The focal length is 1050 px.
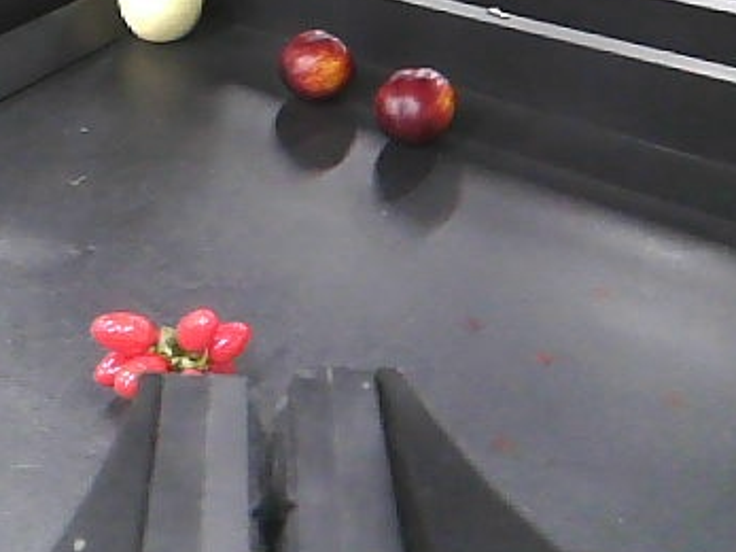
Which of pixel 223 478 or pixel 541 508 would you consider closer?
pixel 223 478

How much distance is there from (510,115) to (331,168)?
167mm

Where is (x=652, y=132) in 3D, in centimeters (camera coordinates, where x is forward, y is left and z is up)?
(82.8, -21.8, 11.2)

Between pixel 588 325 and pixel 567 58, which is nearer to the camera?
pixel 588 325

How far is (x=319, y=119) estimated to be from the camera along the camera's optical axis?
84.4 cm

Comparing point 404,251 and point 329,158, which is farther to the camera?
point 329,158

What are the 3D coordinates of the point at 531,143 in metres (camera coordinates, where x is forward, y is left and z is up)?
(0.826, -0.127, 0.104)

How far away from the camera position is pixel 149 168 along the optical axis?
30.62 inches

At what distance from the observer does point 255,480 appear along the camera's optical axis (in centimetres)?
9.9

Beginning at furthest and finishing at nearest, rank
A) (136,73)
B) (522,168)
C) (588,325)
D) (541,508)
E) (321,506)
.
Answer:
(136,73) → (522,168) → (588,325) → (541,508) → (321,506)

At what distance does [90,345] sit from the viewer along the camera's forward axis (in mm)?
622

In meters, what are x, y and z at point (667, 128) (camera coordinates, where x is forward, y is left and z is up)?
(0.820, -0.226, 0.114)

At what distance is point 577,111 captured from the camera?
848mm

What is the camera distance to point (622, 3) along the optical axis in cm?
89.6

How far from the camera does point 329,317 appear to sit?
65.4cm

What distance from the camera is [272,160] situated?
79.3cm

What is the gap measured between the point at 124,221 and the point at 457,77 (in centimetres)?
32.5

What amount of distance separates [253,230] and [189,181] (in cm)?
8.0

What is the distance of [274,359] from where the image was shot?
2.035 ft

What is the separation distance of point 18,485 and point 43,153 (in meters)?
0.33

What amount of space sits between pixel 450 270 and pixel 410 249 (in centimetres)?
3.3

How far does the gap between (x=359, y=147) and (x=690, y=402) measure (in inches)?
12.60

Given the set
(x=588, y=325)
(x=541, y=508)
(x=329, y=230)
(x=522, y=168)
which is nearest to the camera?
(x=541, y=508)
